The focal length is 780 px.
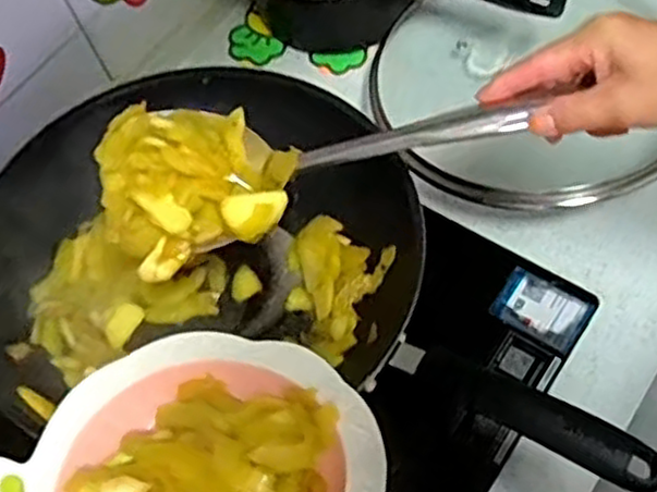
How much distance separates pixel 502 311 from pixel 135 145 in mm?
343

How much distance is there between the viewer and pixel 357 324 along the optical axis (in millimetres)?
608

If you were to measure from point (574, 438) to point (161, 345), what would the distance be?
250 millimetres

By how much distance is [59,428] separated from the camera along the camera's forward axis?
423 mm

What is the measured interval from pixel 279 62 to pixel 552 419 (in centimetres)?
53.7

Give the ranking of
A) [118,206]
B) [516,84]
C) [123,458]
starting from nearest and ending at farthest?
[123,458] → [516,84] → [118,206]

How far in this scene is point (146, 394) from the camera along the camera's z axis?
0.44m

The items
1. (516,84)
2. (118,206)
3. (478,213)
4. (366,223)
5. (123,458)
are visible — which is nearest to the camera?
(123,458)

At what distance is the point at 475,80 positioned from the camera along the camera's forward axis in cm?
81.8

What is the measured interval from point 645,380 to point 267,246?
0.35 metres

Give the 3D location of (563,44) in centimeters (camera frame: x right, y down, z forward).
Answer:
(13.6, -11.6, 44.6)

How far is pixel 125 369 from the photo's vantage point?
1.442 feet

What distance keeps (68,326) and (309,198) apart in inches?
8.66

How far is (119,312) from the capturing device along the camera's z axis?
640 millimetres

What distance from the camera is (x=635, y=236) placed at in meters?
0.72

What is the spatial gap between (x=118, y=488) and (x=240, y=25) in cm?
64.4

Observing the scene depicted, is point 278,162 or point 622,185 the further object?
point 622,185

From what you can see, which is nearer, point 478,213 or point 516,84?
point 516,84

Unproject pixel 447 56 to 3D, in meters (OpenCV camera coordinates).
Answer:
(0.129, -0.203, 0.845)

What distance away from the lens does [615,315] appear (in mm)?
677

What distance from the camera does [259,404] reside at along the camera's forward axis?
1.368 ft

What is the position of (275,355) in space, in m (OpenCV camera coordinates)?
(-0.029, 0.061, 0.429)

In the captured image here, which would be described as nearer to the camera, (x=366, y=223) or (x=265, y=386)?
(x=265, y=386)
